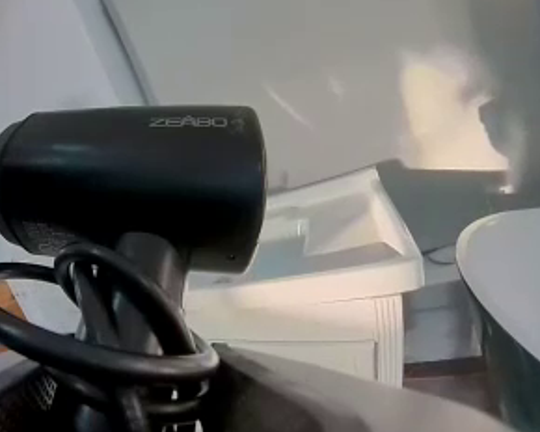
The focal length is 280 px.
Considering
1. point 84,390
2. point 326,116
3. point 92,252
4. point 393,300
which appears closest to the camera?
point 84,390

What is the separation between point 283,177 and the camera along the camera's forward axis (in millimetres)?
1072

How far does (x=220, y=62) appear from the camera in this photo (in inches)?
37.44

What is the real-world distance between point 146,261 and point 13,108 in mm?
1745

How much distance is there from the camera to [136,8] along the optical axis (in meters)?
0.900

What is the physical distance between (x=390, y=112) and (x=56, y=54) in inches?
52.98

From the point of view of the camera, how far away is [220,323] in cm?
56.9

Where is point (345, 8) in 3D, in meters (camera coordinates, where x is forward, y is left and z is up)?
(0.826, -0.289, 0.632)

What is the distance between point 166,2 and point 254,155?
1165 millimetres

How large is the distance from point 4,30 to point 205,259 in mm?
1826

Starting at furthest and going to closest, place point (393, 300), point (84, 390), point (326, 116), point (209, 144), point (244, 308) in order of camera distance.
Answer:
point (326, 116), point (244, 308), point (393, 300), point (209, 144), point (84, 390)

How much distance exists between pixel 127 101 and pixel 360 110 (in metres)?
0.859

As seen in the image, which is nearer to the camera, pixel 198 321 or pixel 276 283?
pixel 276 283

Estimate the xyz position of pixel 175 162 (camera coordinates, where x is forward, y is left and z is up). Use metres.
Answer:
(0.098, 0.033, 0.020)

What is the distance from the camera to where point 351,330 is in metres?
0.509

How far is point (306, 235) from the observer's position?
0.739m

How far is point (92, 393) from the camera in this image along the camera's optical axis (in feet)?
0.204

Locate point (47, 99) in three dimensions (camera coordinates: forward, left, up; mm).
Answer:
(982, 1011, 584)

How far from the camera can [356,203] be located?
2.676ft

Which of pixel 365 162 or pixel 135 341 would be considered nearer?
pixel 135 341

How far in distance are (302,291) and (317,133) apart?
25.33 inches

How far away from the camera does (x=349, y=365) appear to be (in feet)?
1.761
